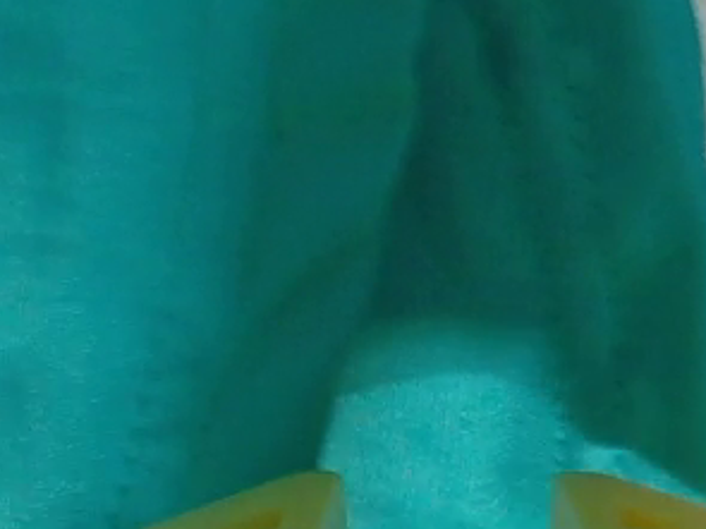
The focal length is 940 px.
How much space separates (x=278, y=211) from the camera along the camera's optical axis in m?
0.098

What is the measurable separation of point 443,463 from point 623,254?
0.106ft

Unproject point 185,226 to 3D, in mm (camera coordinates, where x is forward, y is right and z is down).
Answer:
(99, -17, -4)

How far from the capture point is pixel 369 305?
0.104m

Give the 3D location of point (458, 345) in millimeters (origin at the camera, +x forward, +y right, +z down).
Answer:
(106, 12, 9)

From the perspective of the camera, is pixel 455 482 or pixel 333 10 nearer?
pixel 333 10

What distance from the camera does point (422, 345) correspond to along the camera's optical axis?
0.106 meters

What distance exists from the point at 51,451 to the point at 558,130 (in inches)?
2.58

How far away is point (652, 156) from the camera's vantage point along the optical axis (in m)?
0.098

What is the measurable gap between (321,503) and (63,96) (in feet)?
0.152

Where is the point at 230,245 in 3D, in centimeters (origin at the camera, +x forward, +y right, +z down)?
(10.0, -1.3, -0.2)

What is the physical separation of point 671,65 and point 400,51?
29mm

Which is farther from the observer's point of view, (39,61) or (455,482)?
(455,482)

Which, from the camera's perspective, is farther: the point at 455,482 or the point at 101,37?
the point at 455,482

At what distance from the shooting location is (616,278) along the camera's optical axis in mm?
103

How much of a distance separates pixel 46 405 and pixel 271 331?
0.086 feet

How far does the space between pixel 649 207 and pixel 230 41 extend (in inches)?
1.88

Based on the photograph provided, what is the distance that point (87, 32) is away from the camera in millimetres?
91

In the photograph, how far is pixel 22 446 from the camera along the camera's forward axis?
0.108 metres

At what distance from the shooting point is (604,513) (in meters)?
0.080

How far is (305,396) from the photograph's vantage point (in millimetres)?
105
